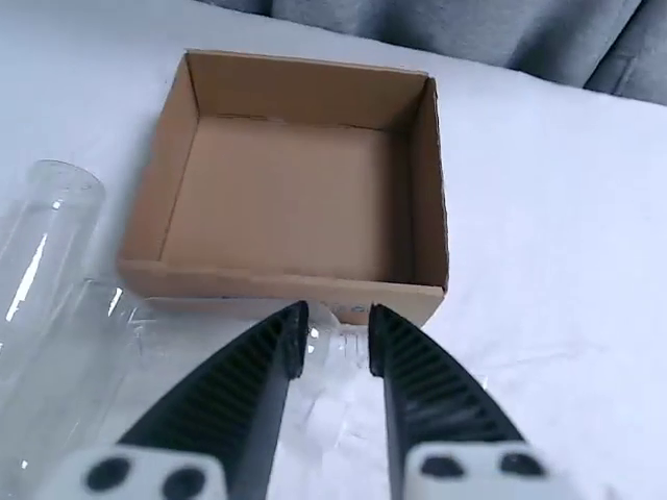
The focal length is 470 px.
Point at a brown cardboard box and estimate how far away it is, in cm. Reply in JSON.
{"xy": [293, 181], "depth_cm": 31.6}
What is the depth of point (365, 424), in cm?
24.5
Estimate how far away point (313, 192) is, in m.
0.31
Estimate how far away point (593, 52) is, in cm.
35.3
